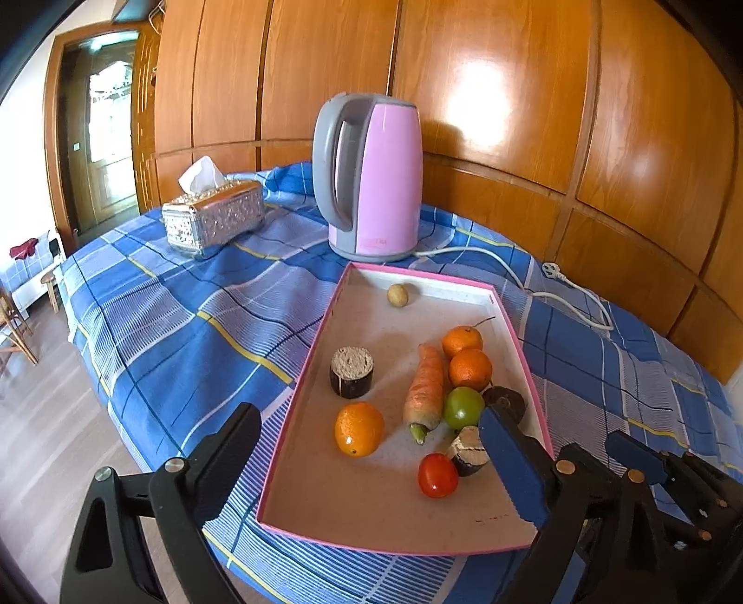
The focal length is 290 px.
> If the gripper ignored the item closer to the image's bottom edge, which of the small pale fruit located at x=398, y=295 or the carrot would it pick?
the small pale fruit
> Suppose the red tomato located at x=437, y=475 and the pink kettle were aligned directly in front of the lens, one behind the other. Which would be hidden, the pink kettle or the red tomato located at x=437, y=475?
the pink kettle
